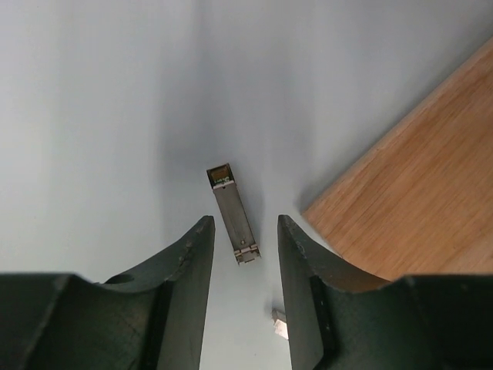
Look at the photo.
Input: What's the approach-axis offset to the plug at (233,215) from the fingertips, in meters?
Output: 0.013 meters
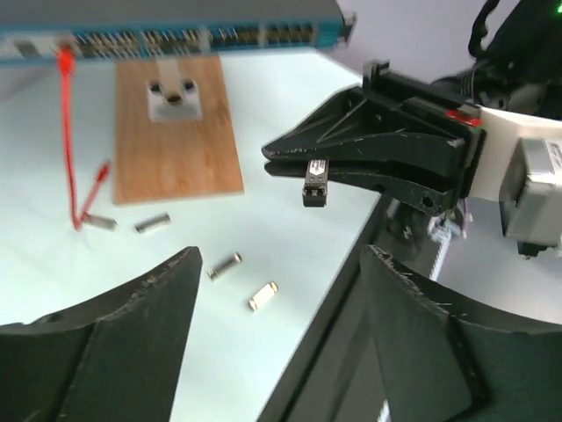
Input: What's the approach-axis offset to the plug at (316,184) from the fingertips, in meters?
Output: 0.064 meters
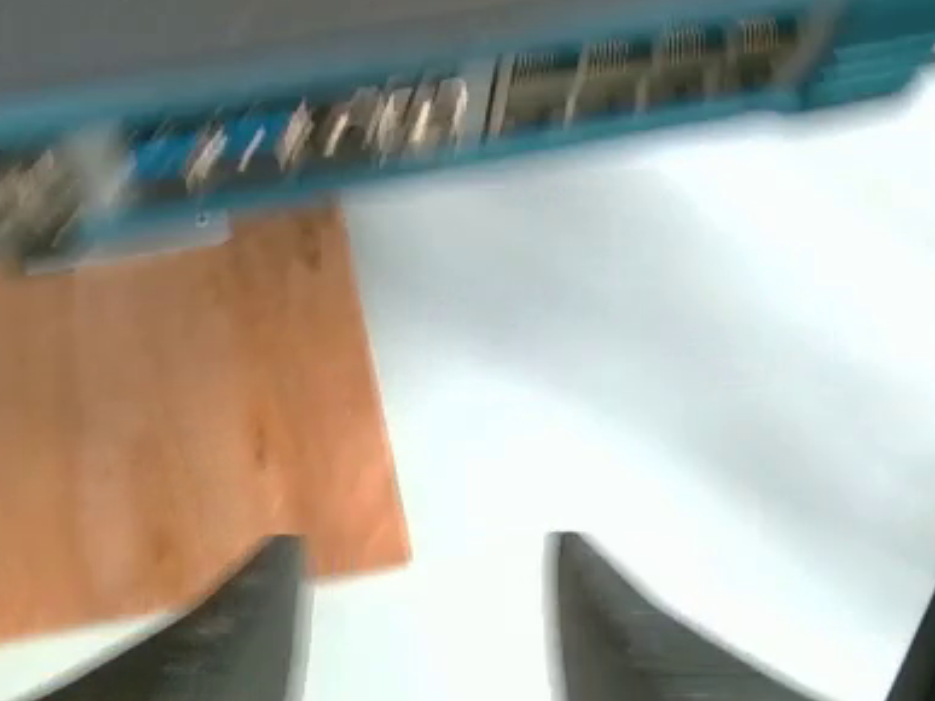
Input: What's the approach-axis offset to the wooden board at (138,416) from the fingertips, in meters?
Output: 0.208 meters
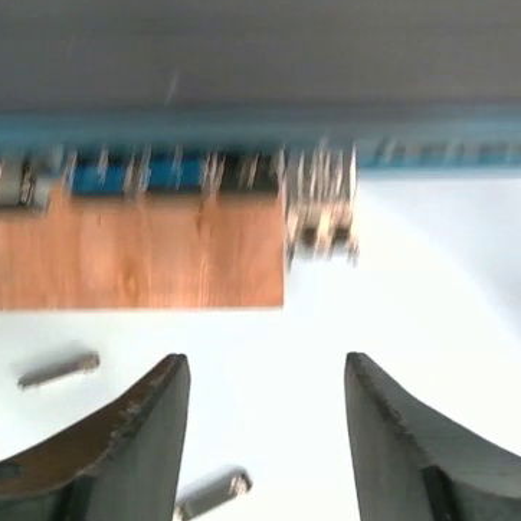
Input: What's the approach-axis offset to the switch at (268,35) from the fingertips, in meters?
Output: 0.016 meters
